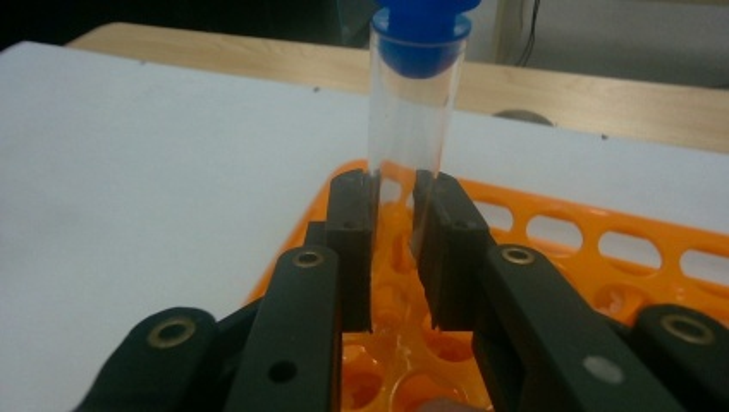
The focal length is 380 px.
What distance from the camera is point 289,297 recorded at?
0.063 m

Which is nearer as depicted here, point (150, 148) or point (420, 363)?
point (420, 363)

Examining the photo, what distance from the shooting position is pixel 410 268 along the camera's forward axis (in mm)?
95

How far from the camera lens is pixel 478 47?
67.49 inches

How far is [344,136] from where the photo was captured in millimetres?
252

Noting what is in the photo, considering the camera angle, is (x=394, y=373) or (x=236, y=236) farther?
(x=236, y=236)

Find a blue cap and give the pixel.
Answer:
(420, 28)

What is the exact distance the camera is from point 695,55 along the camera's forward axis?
4.553 ft

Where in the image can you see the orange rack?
(602, 249)

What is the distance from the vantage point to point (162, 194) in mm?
236

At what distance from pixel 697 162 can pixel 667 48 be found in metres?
1.685

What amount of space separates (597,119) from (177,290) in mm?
291

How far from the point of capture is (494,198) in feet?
0.458

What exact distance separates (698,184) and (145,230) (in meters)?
0.304

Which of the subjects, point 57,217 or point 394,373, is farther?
point 57,217

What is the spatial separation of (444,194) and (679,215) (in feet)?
0.537

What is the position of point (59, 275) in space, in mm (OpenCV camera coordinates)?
(-166, 38, 203)

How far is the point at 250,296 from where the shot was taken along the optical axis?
17.9 centimetres

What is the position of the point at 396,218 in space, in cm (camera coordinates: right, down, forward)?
(0.7, 0.3, 8.5)
